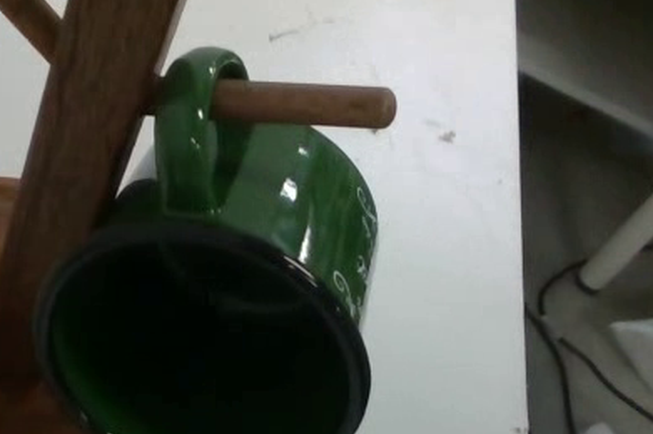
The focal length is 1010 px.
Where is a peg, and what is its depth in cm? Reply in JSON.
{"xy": [303, 104], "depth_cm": 24.9}
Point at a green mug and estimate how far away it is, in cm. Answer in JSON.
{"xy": [221, 361], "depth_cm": 34.1}
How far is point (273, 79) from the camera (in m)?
0.53
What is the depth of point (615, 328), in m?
1.36
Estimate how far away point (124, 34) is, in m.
0.24
